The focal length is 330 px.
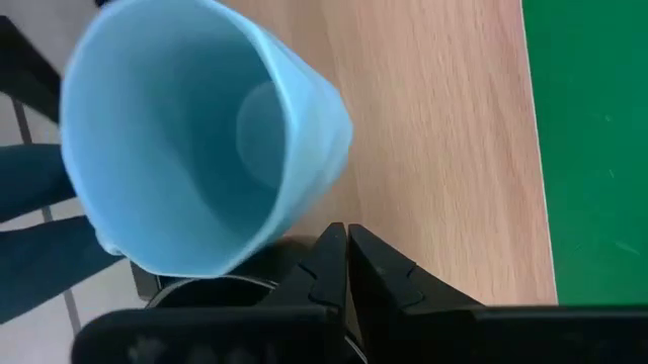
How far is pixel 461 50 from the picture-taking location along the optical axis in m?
0.16

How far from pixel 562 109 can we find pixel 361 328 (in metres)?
0.18

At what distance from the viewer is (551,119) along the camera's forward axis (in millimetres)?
187

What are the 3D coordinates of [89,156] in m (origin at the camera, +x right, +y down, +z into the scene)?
(-0.083, -0.010, 0.115)

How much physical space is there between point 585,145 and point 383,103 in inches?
4.69

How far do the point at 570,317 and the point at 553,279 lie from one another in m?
0.15

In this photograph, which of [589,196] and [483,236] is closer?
[483,236]

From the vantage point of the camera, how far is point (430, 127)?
16.5cm

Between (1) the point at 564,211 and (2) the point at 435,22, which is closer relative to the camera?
(2) the point at 435,22

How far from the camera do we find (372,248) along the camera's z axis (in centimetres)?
8.4

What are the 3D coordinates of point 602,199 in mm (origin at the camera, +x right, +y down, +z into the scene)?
(158, 9, 184)

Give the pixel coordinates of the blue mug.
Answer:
(193, 143)

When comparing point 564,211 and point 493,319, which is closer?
point 493,319

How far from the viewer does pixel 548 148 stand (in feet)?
0.62

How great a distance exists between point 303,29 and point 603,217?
0.656 feet

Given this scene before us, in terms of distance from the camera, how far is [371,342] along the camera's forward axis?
7.7 cm

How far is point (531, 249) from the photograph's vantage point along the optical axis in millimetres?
157

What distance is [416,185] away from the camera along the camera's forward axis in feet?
0.56
